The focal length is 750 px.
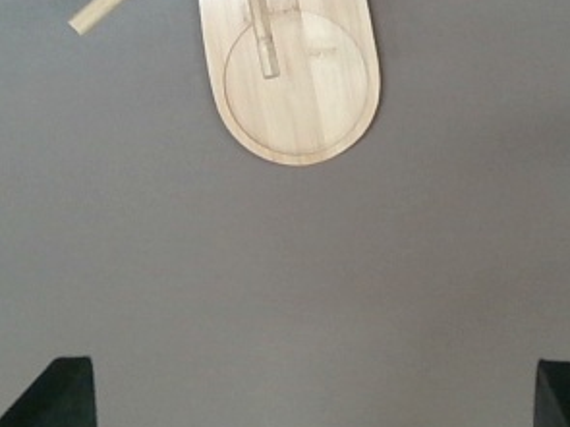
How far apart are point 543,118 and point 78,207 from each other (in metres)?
0.402

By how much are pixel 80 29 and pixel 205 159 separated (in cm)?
29.2

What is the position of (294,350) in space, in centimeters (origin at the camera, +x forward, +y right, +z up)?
(68.7, 1.0, -12.0)

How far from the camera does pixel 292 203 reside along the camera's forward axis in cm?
64.5

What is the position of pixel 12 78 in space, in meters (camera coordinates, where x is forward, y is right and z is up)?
(0.637, -0.225, 0.114)

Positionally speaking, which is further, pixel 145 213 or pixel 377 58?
pixel 145 213

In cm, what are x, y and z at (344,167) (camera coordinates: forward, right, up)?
(63.0, 5.1, 4.0)

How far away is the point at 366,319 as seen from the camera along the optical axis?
67.1 centimetres

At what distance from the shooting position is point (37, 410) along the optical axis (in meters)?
0.136

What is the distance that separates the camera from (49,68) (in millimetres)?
631

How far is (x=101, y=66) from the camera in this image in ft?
2.054

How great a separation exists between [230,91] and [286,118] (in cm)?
5.1

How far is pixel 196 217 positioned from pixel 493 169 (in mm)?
257

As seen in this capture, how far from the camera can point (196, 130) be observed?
2.080ft

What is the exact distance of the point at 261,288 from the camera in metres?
0.672

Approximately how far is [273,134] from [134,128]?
4.66 inches

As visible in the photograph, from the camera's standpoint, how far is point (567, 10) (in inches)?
22.50

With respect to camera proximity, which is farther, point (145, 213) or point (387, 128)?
point (145, 213)

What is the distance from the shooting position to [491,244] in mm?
638

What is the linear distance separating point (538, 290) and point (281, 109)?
0.273 metres

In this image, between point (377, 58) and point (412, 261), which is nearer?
point (377, 58)
